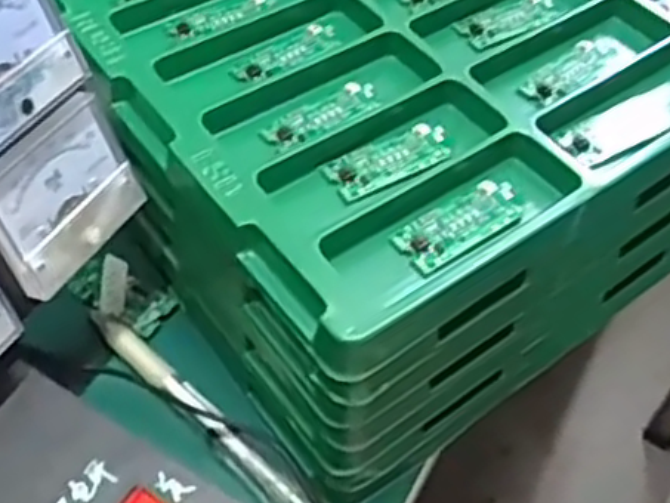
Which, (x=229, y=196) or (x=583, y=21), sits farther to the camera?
(x=583, y=21)

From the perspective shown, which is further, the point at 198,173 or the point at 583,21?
the point at 583,21

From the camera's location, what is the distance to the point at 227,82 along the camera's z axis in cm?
40.7

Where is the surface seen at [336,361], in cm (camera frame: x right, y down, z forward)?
(0.0, 3.8, 32.6)

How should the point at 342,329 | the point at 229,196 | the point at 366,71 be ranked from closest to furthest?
the point at 342,329
the point at 229,196
the point at 366,71

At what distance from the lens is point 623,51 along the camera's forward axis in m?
0.448

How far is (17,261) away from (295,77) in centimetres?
15.6

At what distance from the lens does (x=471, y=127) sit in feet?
1.331

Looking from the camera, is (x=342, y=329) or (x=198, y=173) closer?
(x=342, y=329)

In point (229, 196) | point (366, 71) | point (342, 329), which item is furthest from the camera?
point (366, 71)

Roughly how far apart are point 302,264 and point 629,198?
15.0cm

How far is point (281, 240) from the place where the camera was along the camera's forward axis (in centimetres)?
34.1

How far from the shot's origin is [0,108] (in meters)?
0.316

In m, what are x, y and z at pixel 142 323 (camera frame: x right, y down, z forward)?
(-0.093, 0.033, 0.439)

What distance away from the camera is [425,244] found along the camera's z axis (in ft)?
1.172

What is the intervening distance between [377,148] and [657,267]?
18.2cm

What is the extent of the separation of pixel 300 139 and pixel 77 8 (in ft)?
0.436

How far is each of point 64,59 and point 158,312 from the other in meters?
0.149

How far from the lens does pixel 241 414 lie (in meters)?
0.417

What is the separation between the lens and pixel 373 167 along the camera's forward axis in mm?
383

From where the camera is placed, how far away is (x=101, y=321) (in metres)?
0.436

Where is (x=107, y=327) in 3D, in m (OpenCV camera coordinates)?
(-0.108, 0.035, 0.434)

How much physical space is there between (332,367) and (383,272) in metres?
0.042
